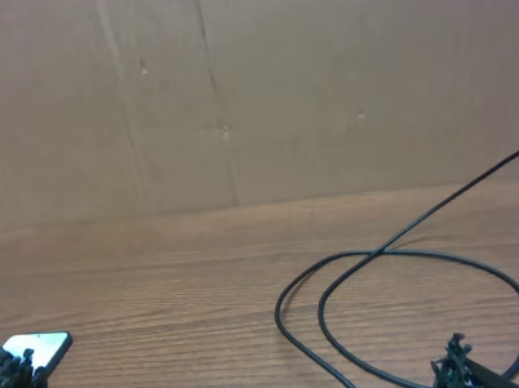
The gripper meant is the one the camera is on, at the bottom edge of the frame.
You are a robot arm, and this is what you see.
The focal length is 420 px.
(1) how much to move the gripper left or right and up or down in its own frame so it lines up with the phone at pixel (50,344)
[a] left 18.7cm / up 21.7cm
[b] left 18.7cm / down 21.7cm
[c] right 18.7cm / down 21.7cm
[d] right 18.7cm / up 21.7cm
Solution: [b]
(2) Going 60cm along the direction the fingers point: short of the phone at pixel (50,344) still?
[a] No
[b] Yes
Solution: [a]
